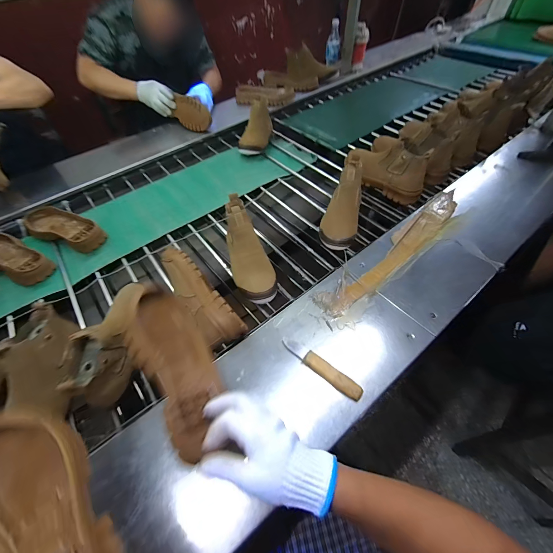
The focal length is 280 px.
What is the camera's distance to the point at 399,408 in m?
1.127

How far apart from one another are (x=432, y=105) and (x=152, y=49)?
49.91 inches

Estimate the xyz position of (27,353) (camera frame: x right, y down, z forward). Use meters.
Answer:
(-0.423, 0.129, 0.457)

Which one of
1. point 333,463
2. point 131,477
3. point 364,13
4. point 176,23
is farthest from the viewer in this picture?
point 364,13

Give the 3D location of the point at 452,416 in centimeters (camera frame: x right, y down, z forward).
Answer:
(67.9, 53.9, 112.9)

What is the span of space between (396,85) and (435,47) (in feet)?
2.009

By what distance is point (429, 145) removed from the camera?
2.709ft

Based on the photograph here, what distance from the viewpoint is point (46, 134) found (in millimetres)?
1291

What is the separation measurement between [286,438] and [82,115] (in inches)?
87.95

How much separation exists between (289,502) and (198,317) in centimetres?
33.5

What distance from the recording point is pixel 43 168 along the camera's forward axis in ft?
3.324

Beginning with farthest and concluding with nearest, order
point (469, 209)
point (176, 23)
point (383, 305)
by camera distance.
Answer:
1. point (176, 23)
2. point (469, 209)
3. point (383, 305)

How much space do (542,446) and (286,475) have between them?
1.271m

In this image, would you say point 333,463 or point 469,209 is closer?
point 333,463

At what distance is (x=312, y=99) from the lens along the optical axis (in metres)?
1.303

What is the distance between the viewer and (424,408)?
3.730 ft

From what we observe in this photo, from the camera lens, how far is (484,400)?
43.85 inches

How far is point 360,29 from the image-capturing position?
4.207ft

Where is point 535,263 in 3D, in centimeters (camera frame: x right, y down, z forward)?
(82.3, -4.5, 91.3)

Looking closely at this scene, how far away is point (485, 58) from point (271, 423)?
2.389 m

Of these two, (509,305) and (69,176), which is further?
(69,176)

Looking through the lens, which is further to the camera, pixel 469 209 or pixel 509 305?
pixel 469 209

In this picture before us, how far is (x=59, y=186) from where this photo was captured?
48.62 inches
